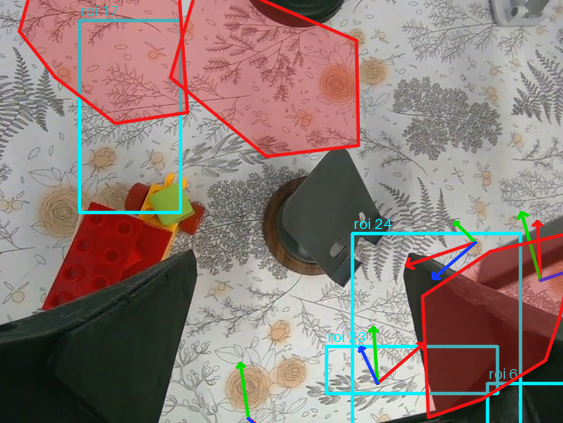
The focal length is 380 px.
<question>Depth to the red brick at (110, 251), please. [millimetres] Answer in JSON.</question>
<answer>{"value_mm": 216}</answer>
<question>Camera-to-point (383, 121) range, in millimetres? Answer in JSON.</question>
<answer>{"value_mm": 386}</answer>
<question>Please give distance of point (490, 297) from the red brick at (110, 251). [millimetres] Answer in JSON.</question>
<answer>{"value_mm": 193}</answer>
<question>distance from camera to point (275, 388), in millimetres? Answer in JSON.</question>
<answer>{"value_mm": 342}</answer>
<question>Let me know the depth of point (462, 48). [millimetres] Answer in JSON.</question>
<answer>{"value_mm": 409}</answer>
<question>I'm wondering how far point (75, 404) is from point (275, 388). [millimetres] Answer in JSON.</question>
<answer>{"value_mm": 296}</answer>
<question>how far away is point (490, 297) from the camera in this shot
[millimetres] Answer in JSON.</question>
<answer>{"value_mm": 94}</answer>
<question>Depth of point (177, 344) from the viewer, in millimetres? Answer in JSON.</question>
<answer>{"value_mm": 135}</answer>
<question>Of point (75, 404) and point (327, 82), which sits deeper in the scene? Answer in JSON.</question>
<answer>{"value": "point (327, 82)"}</answer>
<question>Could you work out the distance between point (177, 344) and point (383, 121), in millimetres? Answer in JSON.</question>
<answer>{"value_mm": 320}</answer>
